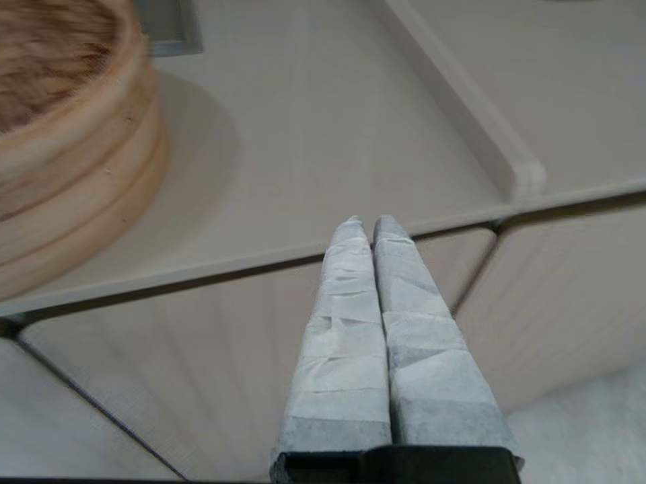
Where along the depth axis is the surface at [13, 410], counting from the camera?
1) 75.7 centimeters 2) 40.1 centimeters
2
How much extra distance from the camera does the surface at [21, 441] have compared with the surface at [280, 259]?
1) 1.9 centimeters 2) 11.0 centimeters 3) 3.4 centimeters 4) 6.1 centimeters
2
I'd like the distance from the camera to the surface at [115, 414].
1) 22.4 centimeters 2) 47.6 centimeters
2
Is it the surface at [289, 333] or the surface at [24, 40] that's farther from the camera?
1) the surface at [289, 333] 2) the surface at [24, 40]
1
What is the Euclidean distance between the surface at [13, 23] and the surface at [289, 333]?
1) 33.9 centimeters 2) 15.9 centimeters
1
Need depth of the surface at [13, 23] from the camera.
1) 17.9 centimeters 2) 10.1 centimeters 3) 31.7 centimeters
3
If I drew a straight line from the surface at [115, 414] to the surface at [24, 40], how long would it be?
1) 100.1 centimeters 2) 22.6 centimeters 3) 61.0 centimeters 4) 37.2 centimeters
4
